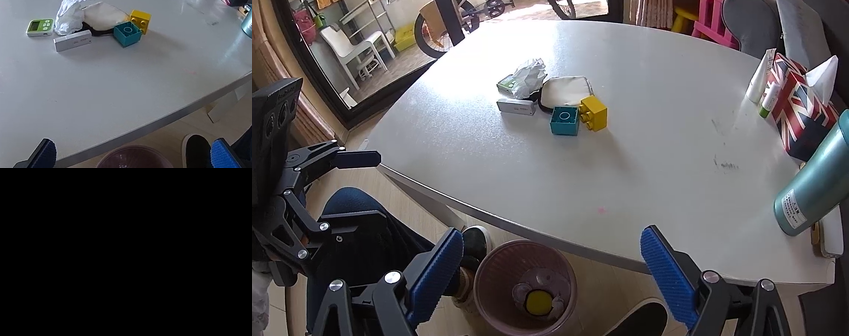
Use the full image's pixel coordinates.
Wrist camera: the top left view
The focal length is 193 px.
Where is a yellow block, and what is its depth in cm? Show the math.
Location: (140, 20)
Edges: (129, 18), (148, 25)
Size in the image = √((148 − 129)² + (25 − 18)²) = 20 px
Actual size ≈ 3.3 cm
Distance from the camera = focal length × actual size ÷ size in the image = 193 × 3.3 ÷ 20 = 31.8 cm
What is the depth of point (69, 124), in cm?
21.1
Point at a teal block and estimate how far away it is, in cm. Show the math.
Location: (127, 34)
Edges: (114, 38), (140, 29)
Size in the image = √((140 − 114)² + (38 − 29)²) = 28 px
Actual size ≈ 4.2 cm
Distance from the camera = focal length × actual size ÷ size in the image = 193 × 4.2 ÷ 28 = 28.9 cm
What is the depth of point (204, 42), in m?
0.337
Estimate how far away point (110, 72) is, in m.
0.262
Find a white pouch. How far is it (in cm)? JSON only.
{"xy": [105, 17], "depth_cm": 30.3}
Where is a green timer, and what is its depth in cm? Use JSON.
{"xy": [40, 27], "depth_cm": 28.0}
